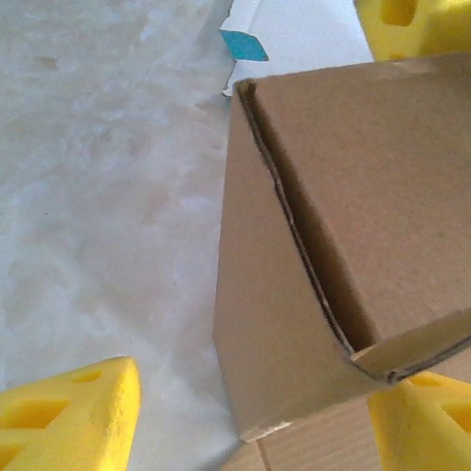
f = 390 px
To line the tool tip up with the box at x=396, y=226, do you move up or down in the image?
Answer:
up
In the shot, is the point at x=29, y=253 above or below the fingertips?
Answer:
above
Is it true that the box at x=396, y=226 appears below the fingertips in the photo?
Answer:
no
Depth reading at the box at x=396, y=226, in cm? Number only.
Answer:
5.6
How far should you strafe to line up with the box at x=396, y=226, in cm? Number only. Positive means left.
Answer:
-2.1
